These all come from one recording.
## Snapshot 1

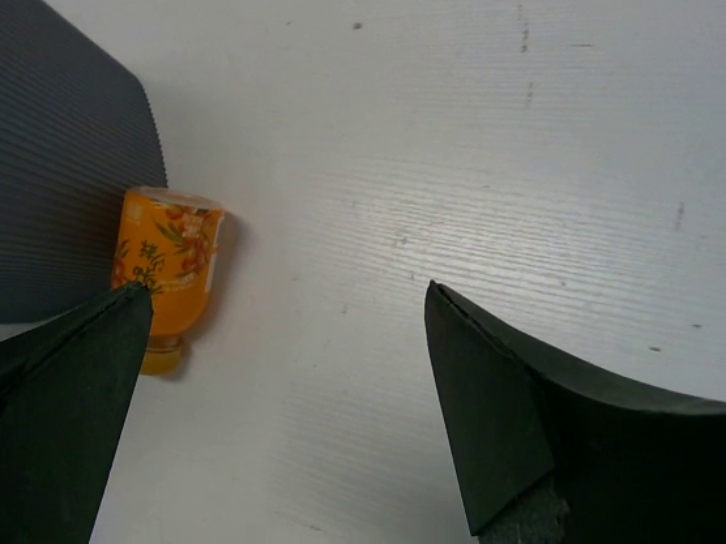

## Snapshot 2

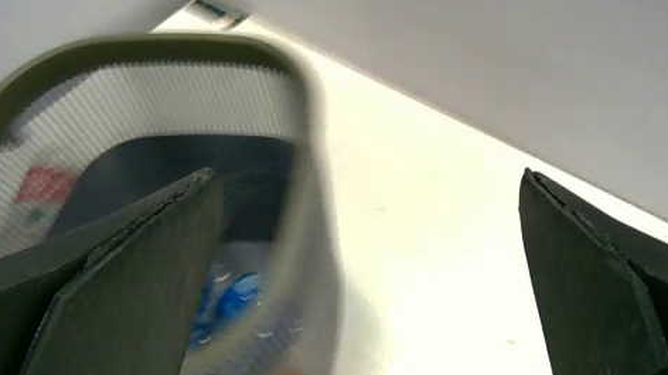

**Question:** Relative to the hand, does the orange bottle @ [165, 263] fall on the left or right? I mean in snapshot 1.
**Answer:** Left

